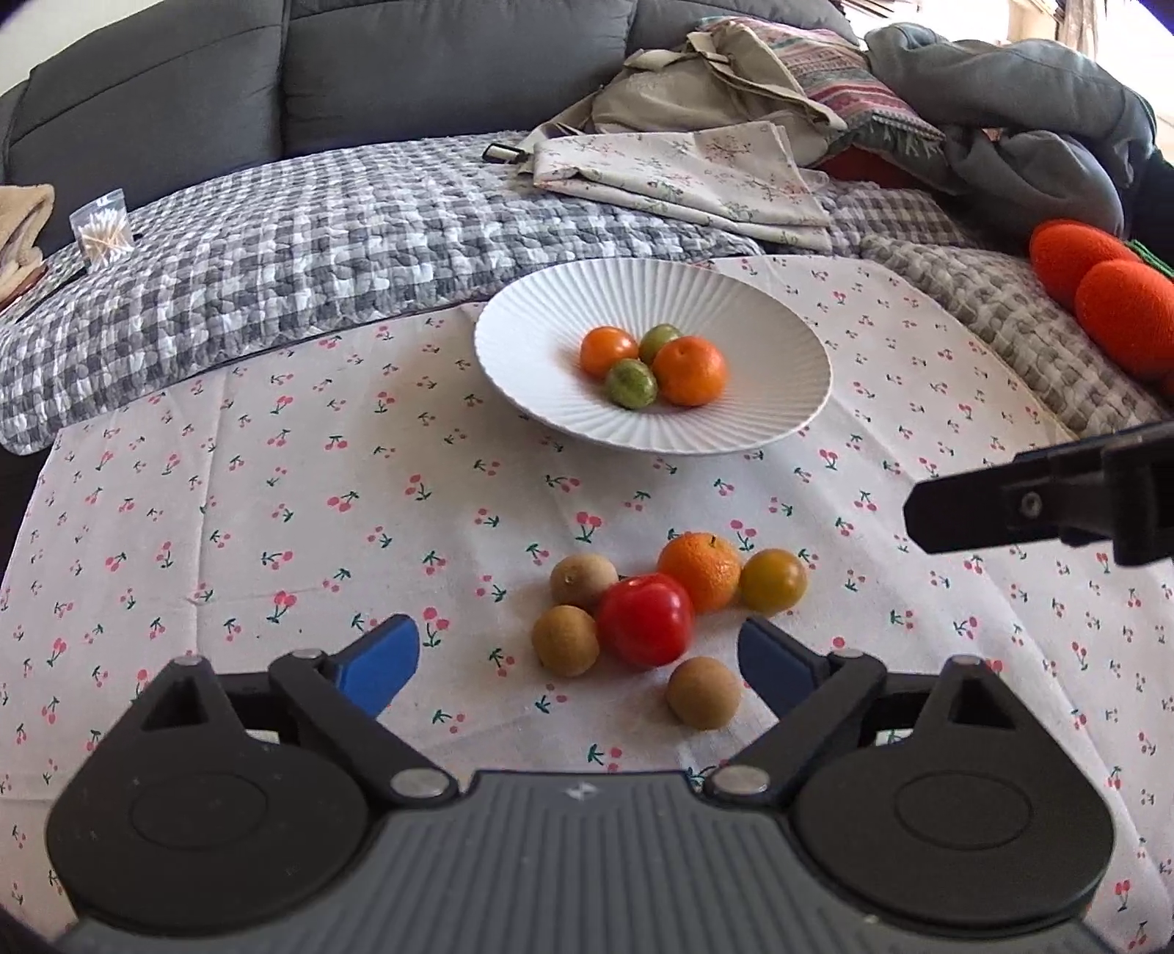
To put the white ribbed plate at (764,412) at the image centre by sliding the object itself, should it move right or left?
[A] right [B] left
[B] left
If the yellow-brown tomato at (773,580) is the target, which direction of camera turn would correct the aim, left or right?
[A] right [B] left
[A] right
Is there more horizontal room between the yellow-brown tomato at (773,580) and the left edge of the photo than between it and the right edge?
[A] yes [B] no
[A] yes
